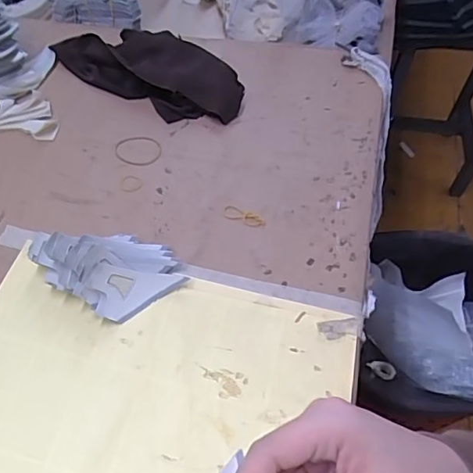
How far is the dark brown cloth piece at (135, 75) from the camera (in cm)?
63.4
